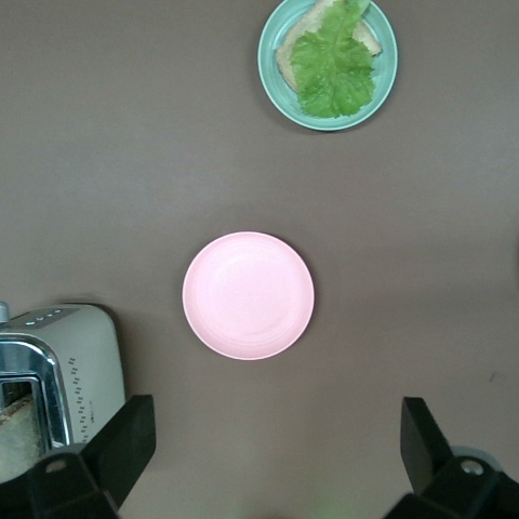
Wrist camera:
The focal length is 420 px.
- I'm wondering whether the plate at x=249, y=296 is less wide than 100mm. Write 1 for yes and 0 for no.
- 0
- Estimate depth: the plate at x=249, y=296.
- The camera sees the plate at x=249, y=296 at a depth of 656mm.
